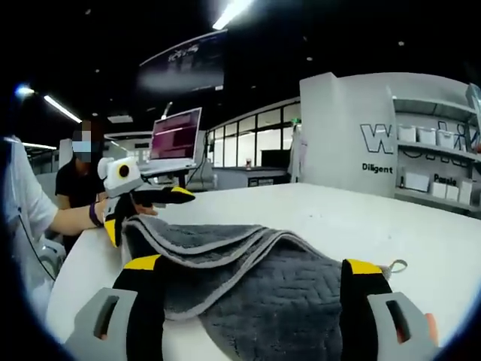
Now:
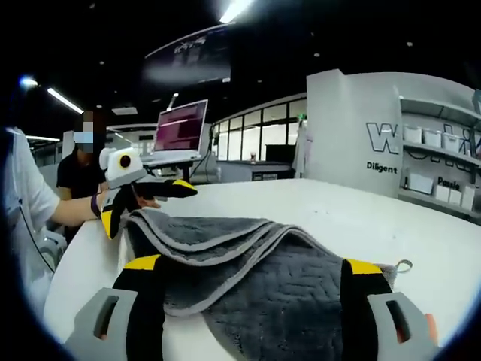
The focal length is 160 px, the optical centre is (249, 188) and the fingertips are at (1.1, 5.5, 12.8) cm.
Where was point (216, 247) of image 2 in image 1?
[211, 251]
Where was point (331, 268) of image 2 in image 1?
[325, 270]
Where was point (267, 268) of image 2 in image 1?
[261, 273]
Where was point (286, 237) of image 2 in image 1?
[279, 242]
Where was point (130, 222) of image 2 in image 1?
[129, 226]
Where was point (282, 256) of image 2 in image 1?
[276, 261]
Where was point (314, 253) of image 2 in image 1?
[308, 257]
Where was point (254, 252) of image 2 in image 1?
[247, 257]
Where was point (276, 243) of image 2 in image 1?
[269, 248]
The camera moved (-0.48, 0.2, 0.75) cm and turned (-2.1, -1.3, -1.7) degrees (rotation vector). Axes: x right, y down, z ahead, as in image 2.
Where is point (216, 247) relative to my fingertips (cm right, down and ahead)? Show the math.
In image 1: (211, 251)
Lens distortion: small
With the camera's turn undone = (211, 251) rotated by (2.1, 1.3, 1.7) degrees = (214, 243)
Disparity in y = 243 - 247 = -4 px, too small to triangulate
Depth by eye ≈ 14.8 cm
Right of the camera ≈ -3.3 cm
Down from the camera ≈ 5.8 cm
Offset = (right, down, depth) - fingertips = (-3.3, 5.8, 14.8) - (1.1, 5.5, 12.8) = (-4.4, 0.3, 2.0) cm
Between the fingers? no
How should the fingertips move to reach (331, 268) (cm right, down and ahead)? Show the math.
In image 1: (325, 270)
Lens distortion: too large to triangulate
Depth by eye ≈ 14.8 cm
Right of the camera ≈ 9.4 cm
Down from the camera ≈ 9.1 cm
Offset = (right, down, depth) - fingertips = (9.4, 9.1, 14.8) - (1.1, 5.5, 12.8) = (8.3, 3.6, 2.0) cm
Between the fingers? no
